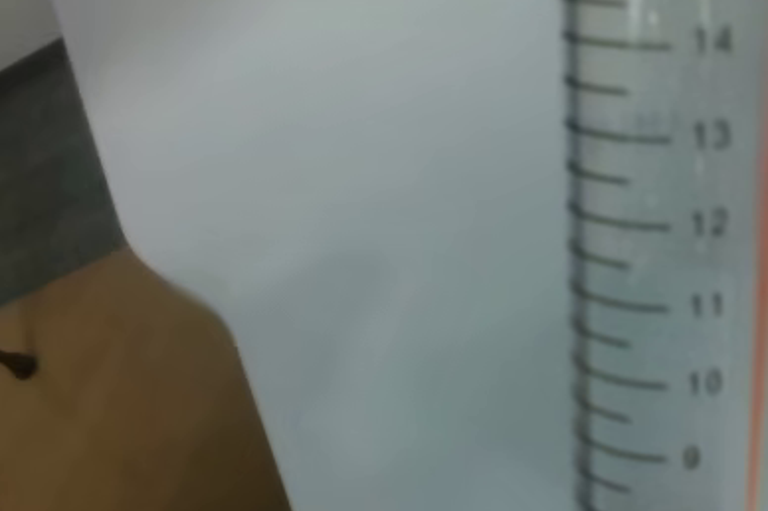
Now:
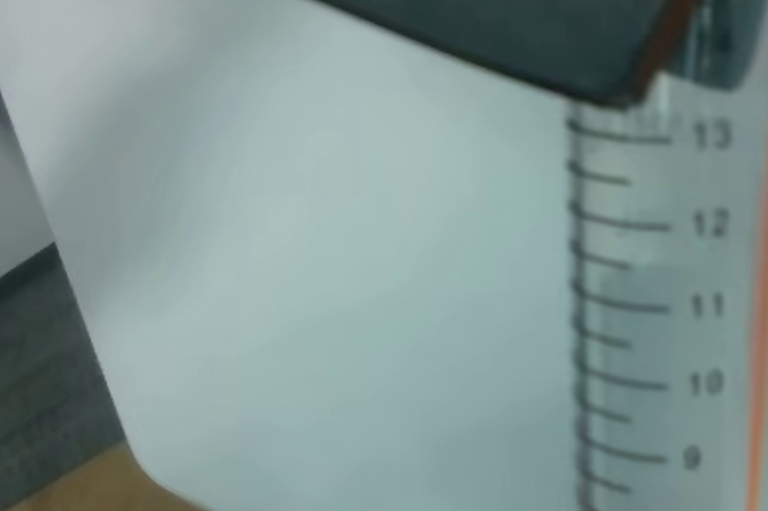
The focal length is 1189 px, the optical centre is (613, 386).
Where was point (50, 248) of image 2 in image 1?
[56, 43]
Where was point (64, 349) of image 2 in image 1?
[61, 152]
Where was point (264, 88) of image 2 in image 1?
out of view
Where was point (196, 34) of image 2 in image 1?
out of view
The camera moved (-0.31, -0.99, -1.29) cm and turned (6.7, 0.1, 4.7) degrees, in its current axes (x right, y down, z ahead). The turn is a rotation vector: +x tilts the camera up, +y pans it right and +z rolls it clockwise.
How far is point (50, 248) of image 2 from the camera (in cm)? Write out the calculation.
Match in image 1: (56, 43)
Lens distortion: too large to triangulate
Estimated depth ≈ 128.2 cm
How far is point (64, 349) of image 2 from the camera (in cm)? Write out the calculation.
Match in image 1: (61, 152)
Lens distortion: too large to triangulate
Estimated depth ≈ 124.0 cm
